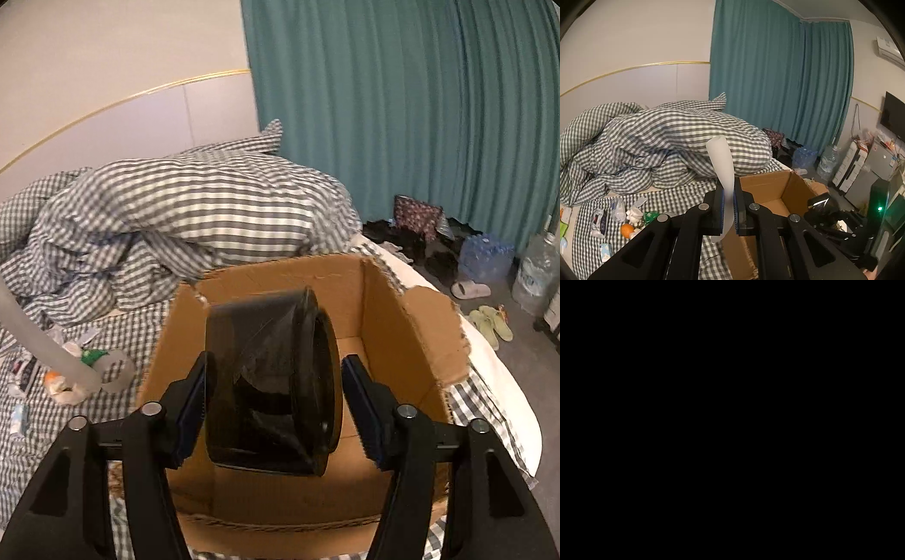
How far away does the teal curtain located at (775, 75) sit from the point where this was shot? 161.9 centimetres
What's the distance from my viewpoint to the open cardboard box located at (795, 184)? 40.4 centimetres
Estimate, in the real 3D scene, the distance from the long white translucent tube located at (721, 164) to the teal curtain located at (775, 75). 196.2 centimetres
Could you check which is nearer to the camera, the long white translucent tube located at (721, 164) or pixel (831, 170)? The long white translucent tube located at (721, 164)
I'm trying to figure out if pixel (742, 82) or the heaped checked duvet located at (662, 139) is closer to the camera. Which? The heaped checked duvet located at (662, 139)
Need depth of pixel (672, 183) from the camera. 50.2 centimetres
Please give distance of the open cardboard box located at (795, 184) from the heaped checked duvet located at (662, 139). 48.2 centimetres
Which is farther out, pixel (622, 124) or pixel (747, 105)? Pixel (747, 105)
